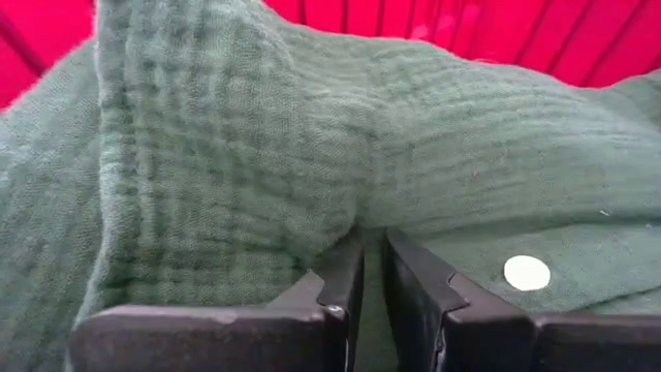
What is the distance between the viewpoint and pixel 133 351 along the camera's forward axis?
0.119 feet

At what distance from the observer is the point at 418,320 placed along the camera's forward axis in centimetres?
6.9

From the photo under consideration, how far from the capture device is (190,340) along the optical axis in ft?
0.116

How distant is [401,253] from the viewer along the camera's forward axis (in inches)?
3.31

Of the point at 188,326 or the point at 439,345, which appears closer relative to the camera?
the point at 188,326

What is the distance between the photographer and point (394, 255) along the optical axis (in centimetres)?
8.6

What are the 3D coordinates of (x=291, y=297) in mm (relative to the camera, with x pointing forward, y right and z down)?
(64, -8, 21)

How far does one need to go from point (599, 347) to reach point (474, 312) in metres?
0.022

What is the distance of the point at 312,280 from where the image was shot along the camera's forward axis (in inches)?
2.77

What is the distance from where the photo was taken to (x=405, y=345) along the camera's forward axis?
0.079 metres

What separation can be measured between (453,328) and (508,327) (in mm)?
15

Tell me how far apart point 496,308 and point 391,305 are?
0.036m

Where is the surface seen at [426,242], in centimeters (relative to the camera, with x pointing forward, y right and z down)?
(11.1, 3.1, 1.7)

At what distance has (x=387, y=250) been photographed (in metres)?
0.093

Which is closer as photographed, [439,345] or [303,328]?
[303,328]

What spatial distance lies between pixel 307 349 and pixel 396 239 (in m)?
0.063

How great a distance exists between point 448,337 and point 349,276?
0.080 ft

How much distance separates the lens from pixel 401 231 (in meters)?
0.102

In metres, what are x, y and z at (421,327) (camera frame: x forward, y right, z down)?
(0.067, 0.018, 0.028)
